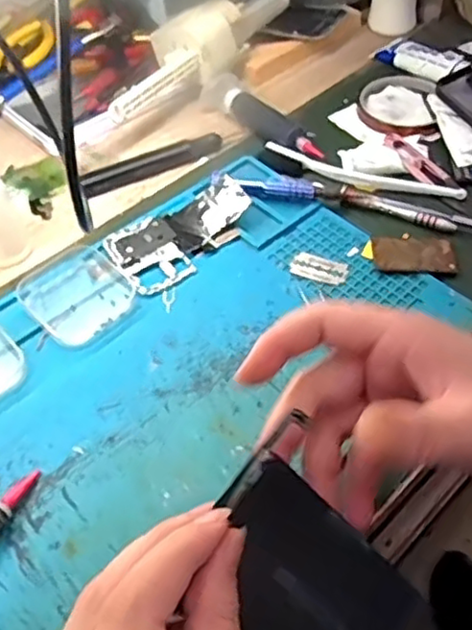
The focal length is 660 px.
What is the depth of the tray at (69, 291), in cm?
45.8
